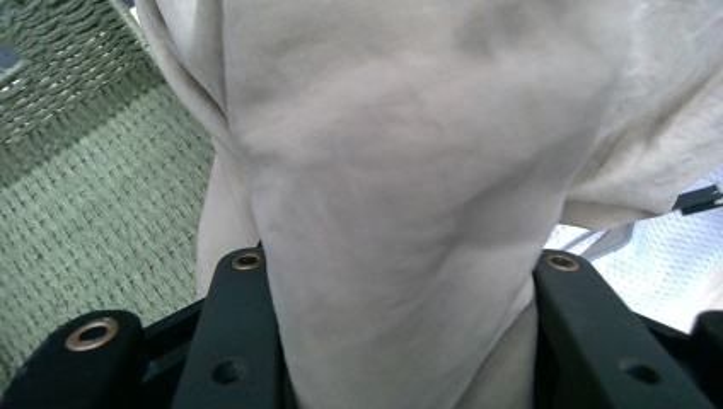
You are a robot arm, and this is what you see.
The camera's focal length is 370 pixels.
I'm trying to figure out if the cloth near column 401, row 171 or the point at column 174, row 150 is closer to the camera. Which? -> Should be the cloth near column 401, row 171.
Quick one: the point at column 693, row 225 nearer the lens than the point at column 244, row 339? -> nope
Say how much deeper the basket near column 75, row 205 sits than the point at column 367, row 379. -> Something like 10.9 in.
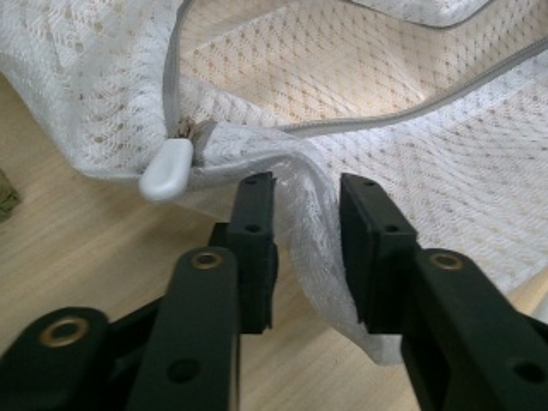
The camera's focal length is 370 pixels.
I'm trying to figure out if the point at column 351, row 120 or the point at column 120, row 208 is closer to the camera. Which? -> Should be the point at column 120, row 208.
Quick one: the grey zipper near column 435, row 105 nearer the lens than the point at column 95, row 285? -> nope
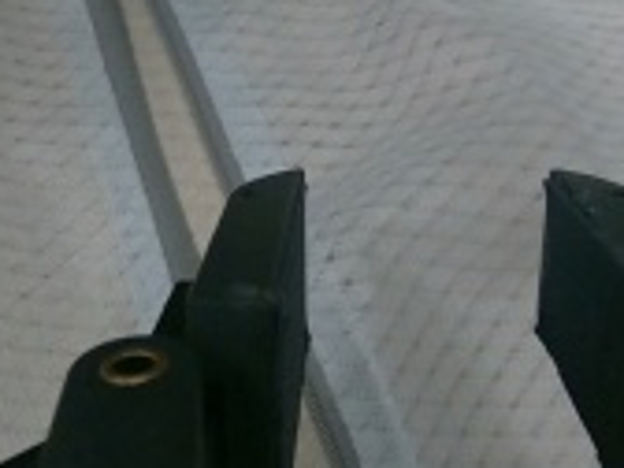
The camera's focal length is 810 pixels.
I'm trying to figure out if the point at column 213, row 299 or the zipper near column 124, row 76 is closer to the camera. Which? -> Should be the point at column 213, row 299.
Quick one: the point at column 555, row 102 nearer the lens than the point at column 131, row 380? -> nope
